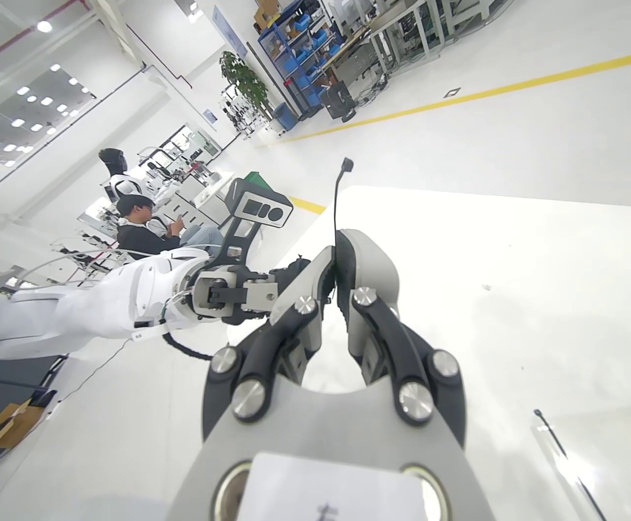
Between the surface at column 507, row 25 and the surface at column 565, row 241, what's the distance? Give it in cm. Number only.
337
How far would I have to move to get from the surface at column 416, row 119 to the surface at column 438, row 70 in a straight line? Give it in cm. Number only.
101
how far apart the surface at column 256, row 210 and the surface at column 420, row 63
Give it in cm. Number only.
389
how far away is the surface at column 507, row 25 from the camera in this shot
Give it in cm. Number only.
230
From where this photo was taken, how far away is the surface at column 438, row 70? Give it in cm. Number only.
261
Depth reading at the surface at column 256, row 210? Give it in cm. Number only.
24
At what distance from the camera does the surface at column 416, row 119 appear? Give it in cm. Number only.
218
